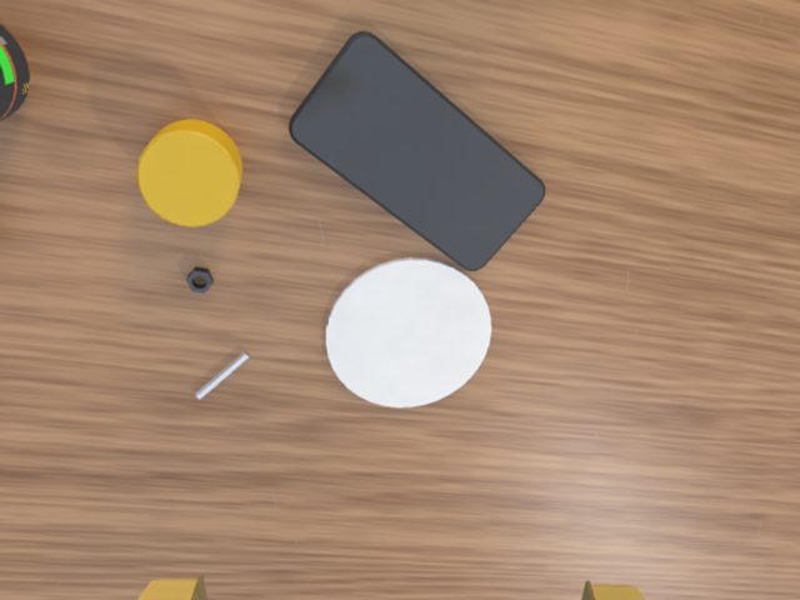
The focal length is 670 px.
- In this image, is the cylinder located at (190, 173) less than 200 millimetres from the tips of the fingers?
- Nope
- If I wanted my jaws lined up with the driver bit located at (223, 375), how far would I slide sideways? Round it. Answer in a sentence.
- Seen from the wrist camera, the driver bit located at (223, 375) is offset from the fingertips by 11 centimetres left.
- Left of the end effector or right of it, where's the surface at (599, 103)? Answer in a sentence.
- The side of the gripper that the surface at (599, 103) is on is the right.
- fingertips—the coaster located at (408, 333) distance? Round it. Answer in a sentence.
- The coaster located at (408, 333) sits 31 centimetres from the gripper's fingertips.
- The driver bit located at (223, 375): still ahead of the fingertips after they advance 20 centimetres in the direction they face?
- Yep
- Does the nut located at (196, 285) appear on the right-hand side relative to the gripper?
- Nope
